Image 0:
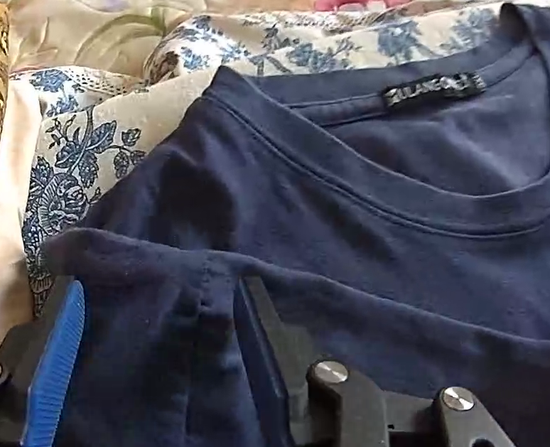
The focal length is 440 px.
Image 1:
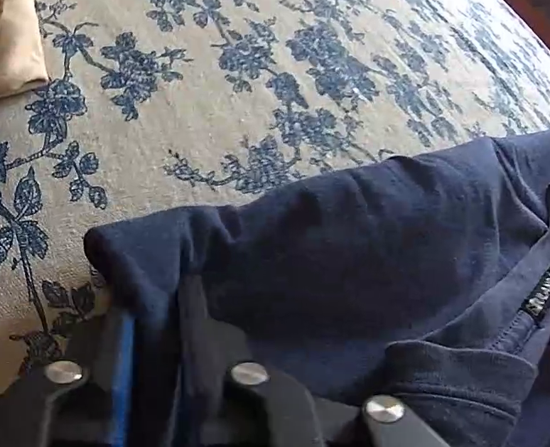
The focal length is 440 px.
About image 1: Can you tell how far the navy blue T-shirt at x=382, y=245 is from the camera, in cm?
16.0
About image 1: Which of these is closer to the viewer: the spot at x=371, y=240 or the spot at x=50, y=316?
spot at x=50, y=316
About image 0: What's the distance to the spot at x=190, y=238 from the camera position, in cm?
13.9
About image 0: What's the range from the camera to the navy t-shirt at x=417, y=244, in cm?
15.1
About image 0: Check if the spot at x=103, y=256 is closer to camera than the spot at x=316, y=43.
yes
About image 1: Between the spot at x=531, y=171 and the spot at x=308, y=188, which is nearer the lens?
spot at x=308, y=188
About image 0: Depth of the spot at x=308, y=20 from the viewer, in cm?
51.8
